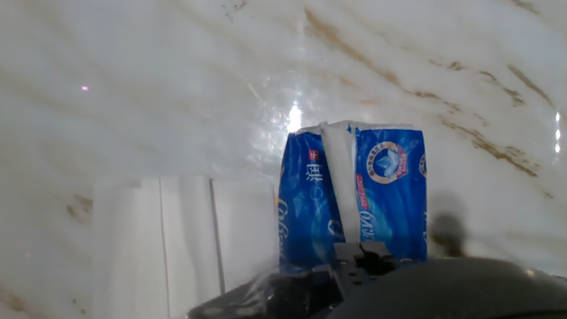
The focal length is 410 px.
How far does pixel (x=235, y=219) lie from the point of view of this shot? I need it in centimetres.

32.9 centimetres

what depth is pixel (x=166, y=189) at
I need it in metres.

0.328 metres

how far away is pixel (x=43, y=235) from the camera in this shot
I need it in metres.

0.330 metres

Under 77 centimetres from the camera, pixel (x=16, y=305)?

Yes

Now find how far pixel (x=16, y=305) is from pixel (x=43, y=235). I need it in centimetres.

5.9 centimetres

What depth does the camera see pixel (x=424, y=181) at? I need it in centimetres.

29.6 centimetres

